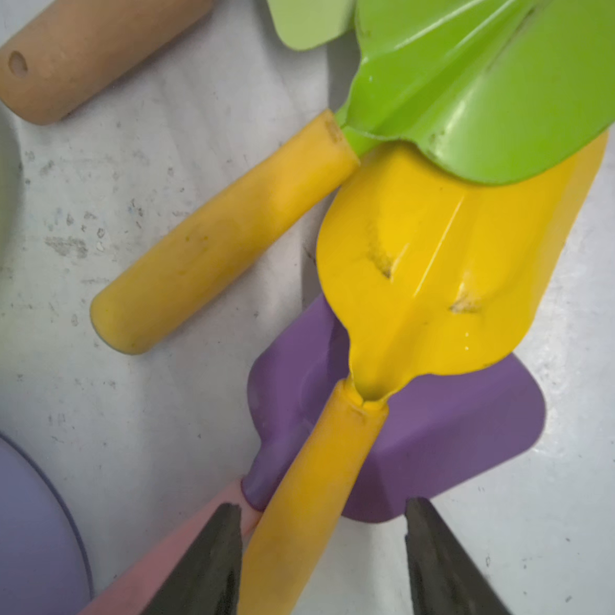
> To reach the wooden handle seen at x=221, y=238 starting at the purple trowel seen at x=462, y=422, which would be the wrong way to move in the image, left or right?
Right
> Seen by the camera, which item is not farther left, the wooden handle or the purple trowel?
The purple trowel
